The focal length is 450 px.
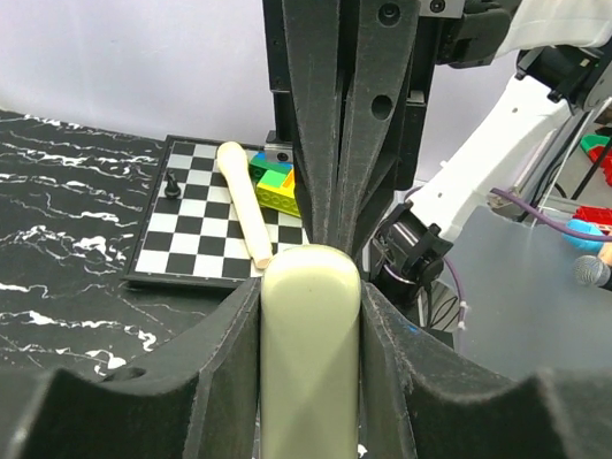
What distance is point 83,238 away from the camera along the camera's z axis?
617mm

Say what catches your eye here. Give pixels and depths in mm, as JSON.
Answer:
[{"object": "pale wooden stick", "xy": [244, 203], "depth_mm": 647}, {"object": "black pawn", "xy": [173, 185], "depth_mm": 664}, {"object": "chessboard", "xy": [203, 243], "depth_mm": 618}]

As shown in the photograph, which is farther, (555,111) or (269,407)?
(555,111)

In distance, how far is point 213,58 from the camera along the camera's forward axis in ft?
2.371

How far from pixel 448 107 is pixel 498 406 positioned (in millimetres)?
777

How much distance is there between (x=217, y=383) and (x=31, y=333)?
53.2 cm

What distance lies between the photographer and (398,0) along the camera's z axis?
16.1 cm

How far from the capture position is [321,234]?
17.8 cm

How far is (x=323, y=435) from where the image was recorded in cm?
12.2

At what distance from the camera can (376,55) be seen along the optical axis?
16.9 cm

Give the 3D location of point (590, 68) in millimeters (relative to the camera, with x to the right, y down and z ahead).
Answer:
(280, -158, 433)

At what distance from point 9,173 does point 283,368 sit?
72.0 centimetres

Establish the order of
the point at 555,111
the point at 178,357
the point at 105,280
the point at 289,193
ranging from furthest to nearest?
the point at 289,193 > the point at 105,280 > the point at 555,111 > the point at 178,357

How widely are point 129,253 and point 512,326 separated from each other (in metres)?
0.547

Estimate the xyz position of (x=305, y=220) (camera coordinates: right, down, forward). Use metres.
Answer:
(0.000, -0.004, 0.218)

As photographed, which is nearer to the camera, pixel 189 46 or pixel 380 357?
pixel 380 357

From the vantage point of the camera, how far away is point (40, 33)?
738 mm

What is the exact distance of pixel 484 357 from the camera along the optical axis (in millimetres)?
590
